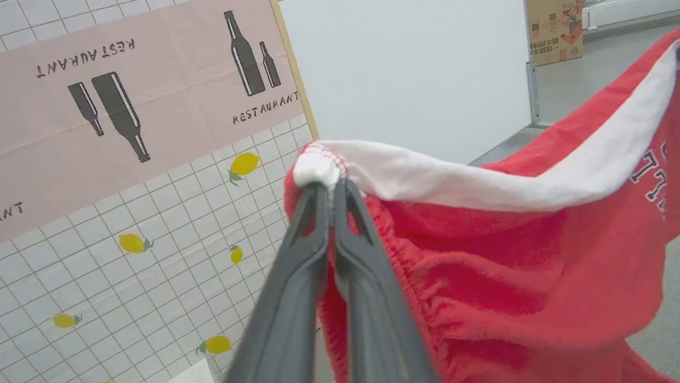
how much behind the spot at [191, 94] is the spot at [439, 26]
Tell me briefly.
Roughly 21.1 inches.

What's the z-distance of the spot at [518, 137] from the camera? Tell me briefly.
64.2 inches.

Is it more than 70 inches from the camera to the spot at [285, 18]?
no

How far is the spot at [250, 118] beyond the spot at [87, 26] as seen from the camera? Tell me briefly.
Looks like 7.9 inches.

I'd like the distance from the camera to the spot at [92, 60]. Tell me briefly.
Looks like 24.6 inches.

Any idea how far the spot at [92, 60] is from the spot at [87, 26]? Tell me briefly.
Around 2.4 inches.

